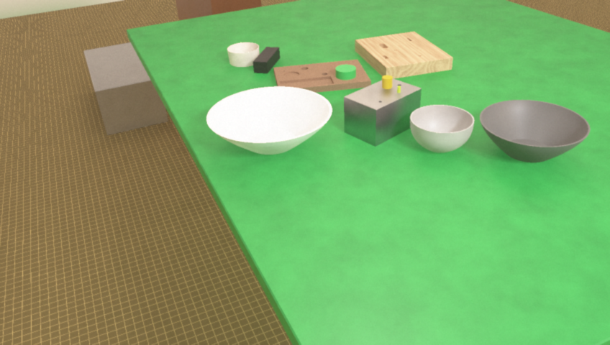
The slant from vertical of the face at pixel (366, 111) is 0 degrees.
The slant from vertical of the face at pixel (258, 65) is 1 degree.
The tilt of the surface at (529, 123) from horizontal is 47 degrees.
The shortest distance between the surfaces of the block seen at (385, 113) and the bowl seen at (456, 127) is 1.0 inches.
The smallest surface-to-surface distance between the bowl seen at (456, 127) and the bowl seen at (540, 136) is 0.4 inches.
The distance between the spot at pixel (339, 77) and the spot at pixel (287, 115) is 8.6 inches.
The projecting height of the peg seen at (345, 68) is 0.7 inches.
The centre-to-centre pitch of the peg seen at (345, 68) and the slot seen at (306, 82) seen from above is 3.7 inches.
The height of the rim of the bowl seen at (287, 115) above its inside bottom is 2.4 inches.
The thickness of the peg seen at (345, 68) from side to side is 1.8 inches.
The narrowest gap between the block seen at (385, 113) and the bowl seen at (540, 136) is 4.7 inches.
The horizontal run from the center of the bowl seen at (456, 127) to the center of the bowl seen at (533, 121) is 5.9 inches.
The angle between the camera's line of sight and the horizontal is 33 degrees.
